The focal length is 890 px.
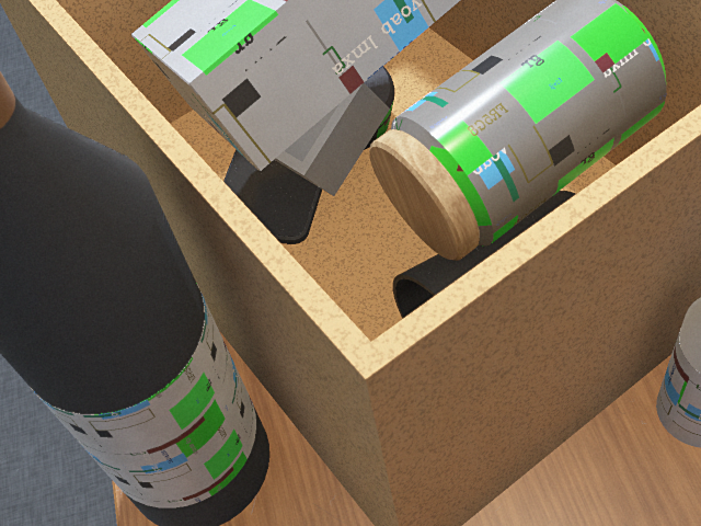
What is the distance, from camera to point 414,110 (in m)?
0.468

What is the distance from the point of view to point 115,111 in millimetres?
431

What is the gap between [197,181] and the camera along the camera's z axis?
37.3 centimetres

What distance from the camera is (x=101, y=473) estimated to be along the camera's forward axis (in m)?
1.542

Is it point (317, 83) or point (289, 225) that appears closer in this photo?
point (317, 83)

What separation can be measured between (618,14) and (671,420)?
22.5 centimetres

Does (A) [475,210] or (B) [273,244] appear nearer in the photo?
(B) [273,244]

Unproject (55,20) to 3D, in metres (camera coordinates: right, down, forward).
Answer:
(-0.148, -0.122, 0.448)

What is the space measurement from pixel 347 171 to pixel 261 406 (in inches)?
6.45

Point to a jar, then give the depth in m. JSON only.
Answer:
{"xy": [519, 123], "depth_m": 0.450}

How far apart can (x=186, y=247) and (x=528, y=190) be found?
188 mm

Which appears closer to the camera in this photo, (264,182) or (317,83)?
(317,83)

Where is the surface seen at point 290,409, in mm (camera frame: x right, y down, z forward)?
(-35, 85, 518)

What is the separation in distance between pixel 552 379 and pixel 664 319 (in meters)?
0.093

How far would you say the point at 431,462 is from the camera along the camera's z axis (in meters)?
0.403

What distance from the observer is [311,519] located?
0.509 m

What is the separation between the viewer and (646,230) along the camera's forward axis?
38.5 cm

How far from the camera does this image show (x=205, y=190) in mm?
369
